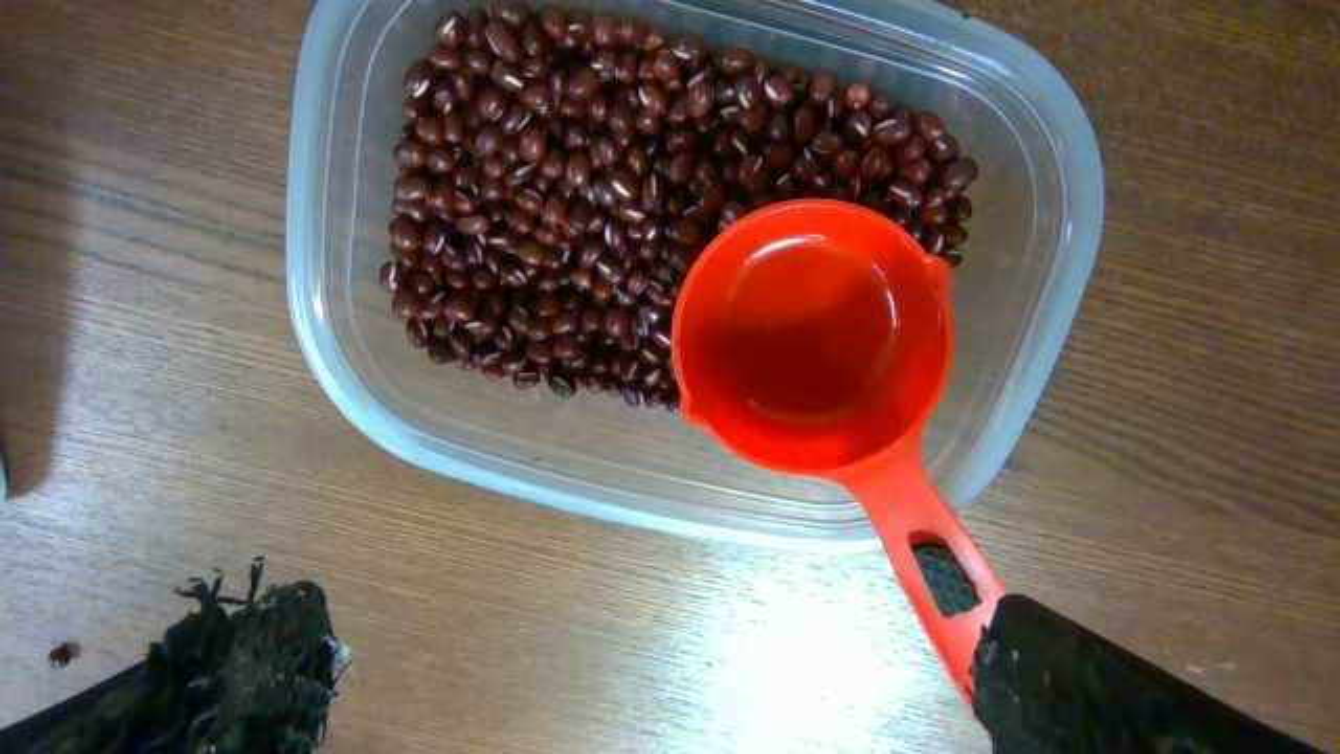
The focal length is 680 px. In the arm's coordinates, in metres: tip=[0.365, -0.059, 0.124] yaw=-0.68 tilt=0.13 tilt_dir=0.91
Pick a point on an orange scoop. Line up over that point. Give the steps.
Orange scoop: pixel (811, 313)
Where the gripper would land: (666, 397)
Offset right in the picture ≈ 0.033 m
Offset up in the picture ≈ 0.029 m
Picture right, in the arm's axes = (cos(yaw), sin(yaw)) = (cos(-0.68), sin(-0.68)) = (0.778, -0.629)
Picture up, in the arm's axes = (-sin(yaw), cos(yaw)) = (0.629, 0.778)
Move = offset right * picture right + offset up * picture up = 0.033 * (0.778, -0.629) + 0.029 * (0.629, 0.778) = (0.044, 0.002) m
Goal = tip + move = (0.365, -0.059) + (0.044, 0.002) = (0.409, -0.057) m
Length of the move = sqrt(0.044^2 + 0.002^2) = 0.044 m
Lined up before moving (within 0.02 m)? 0.044 >= 0.02, so no
